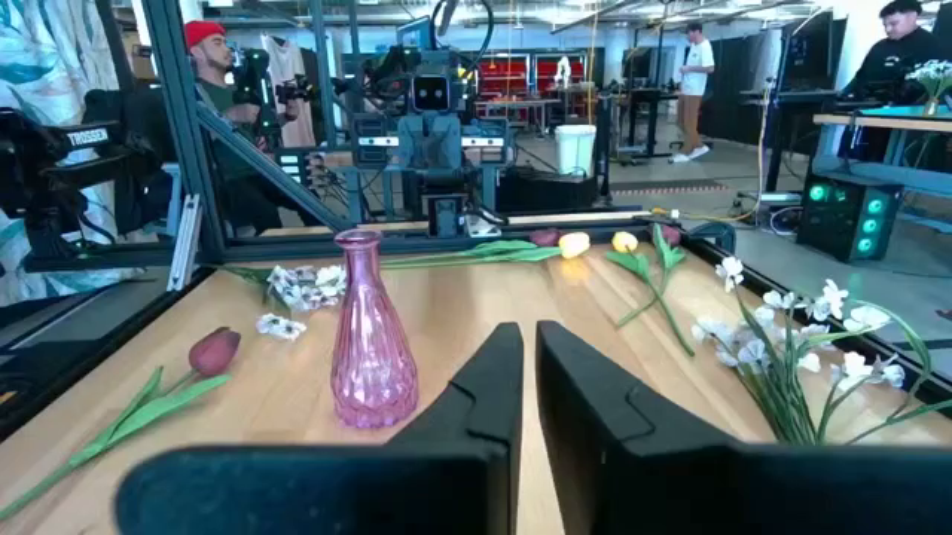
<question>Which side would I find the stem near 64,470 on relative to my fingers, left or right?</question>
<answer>Left.</answer>
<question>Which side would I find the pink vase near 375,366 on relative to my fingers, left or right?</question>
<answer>Left.</answer>
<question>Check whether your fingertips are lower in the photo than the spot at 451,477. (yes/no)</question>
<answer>No.</answer>
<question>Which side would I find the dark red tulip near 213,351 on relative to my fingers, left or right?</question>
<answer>Left.</answer>
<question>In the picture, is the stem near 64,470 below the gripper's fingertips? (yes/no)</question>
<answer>Yes.</answer>
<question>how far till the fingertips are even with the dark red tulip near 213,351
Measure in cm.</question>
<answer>29.2 centimetres.</answer>
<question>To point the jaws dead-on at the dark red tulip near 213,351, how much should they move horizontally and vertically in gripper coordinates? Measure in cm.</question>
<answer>Left 25.4 centimetres / down 17.5 centimetres.</answer>
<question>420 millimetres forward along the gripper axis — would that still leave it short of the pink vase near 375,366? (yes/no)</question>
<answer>No.</answer>
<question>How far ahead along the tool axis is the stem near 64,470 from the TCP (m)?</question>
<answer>0.164 metres.</answer>
